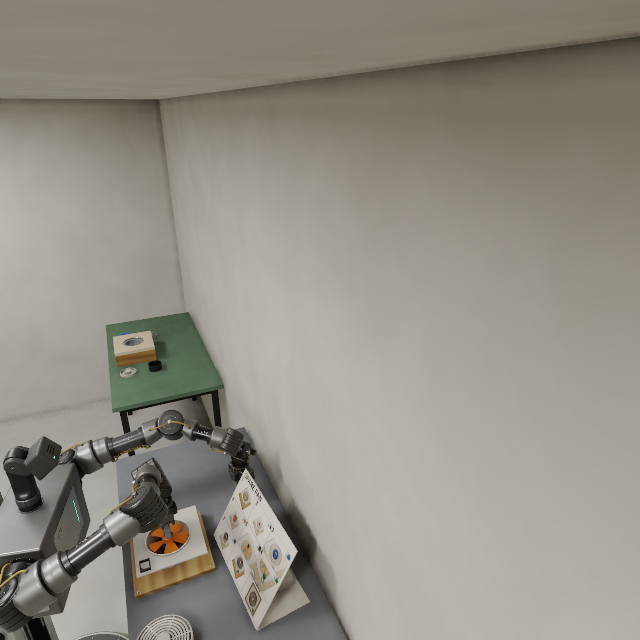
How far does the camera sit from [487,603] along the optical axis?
2.559 feet

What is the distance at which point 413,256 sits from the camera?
80.7 centimetres

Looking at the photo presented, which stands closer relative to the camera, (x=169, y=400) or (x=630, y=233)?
(x=630, y=233)

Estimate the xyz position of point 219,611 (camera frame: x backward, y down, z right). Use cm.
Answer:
(-154.2, 95.3, -32.9)

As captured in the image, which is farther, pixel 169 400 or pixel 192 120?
pixel 169 400

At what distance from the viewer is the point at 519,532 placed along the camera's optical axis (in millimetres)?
680

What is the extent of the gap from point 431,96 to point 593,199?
1.028ft

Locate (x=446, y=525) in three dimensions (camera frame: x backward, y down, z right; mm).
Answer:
(-854, 372, 229)

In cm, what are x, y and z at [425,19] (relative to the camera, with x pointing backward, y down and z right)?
(-34.4, -21.9, 7.7)

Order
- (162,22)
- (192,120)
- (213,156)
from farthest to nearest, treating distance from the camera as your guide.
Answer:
1. (192,120)
2. (213,156)
3. (162,22)

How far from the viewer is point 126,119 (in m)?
3.35

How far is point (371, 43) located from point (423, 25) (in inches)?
4.57

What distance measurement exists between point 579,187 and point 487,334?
0.24 metres

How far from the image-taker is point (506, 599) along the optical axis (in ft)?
2.40

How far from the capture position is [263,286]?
169.8 centimetres

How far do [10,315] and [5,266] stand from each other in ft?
1.24

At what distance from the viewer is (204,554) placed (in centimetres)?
171.8

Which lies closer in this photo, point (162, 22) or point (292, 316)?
point (162, 22)

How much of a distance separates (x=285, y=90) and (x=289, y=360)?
804mm

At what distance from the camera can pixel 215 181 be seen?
2.13 meters

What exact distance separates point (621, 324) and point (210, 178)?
2036 millimetres

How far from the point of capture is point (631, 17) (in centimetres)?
33.7

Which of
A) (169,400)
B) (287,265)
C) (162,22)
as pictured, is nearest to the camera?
(162,22)
